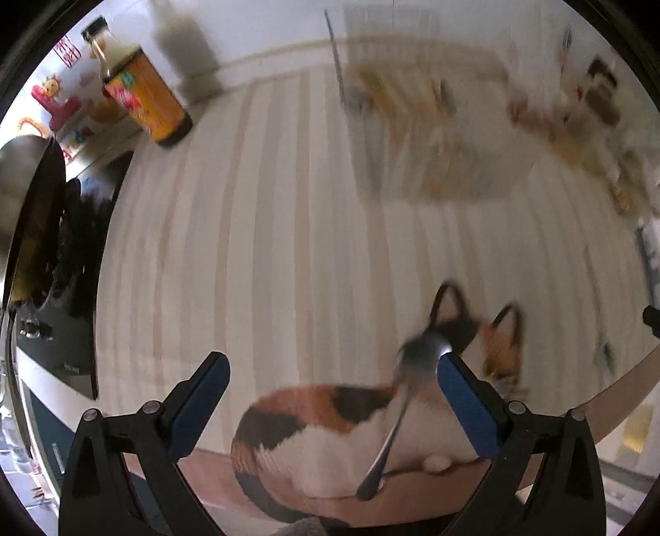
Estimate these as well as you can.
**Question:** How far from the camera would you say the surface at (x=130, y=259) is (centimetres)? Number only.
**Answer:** 23.1

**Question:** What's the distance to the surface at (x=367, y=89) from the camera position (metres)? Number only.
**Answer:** 0.250

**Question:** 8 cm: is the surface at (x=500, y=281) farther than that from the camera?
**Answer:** yes

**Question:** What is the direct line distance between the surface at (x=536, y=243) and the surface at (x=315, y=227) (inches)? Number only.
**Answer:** 8.7

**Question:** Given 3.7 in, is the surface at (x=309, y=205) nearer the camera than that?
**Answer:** no

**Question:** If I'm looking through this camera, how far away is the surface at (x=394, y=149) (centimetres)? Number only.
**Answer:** 22.6

